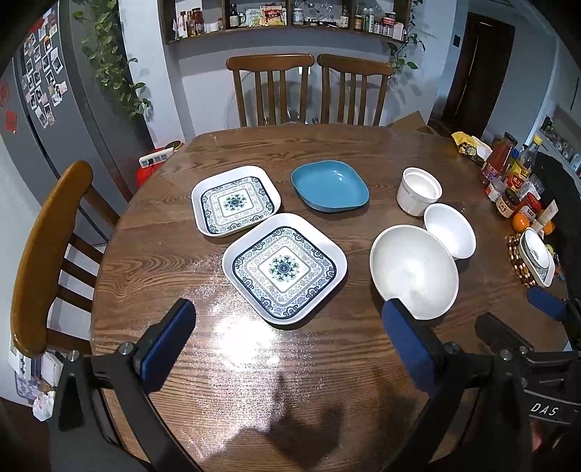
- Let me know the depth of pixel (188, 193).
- It's roughly 38.8 cm from the lens.
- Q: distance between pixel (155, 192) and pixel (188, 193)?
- It comes to 8.8 cm.
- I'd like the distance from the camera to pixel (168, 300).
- Approximately 26.3 cm.
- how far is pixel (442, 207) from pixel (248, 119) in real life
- Close to 121.6 cm.
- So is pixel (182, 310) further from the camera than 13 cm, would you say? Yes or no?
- No.
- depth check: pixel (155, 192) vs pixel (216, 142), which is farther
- Pixel (216, 142) lies farther out.
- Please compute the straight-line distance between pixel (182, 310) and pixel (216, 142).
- Just about 51.1 cm.
